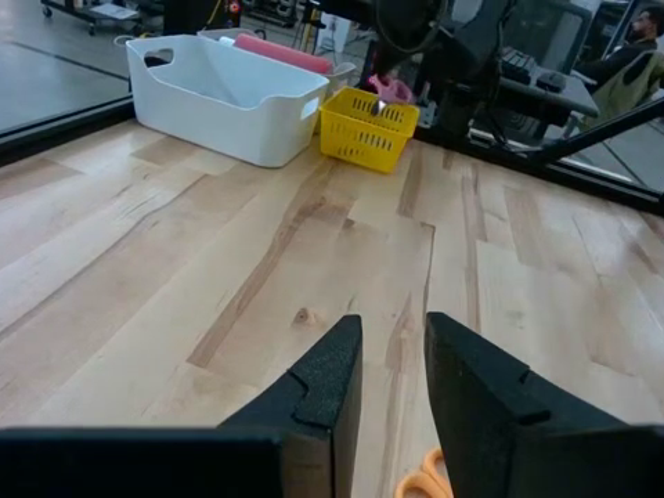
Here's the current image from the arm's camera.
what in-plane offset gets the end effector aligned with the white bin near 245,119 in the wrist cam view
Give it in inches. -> 4.7 in to the left, then 1.1 in up
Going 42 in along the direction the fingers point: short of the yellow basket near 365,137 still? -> no
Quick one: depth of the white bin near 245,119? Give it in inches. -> about 17.8 in
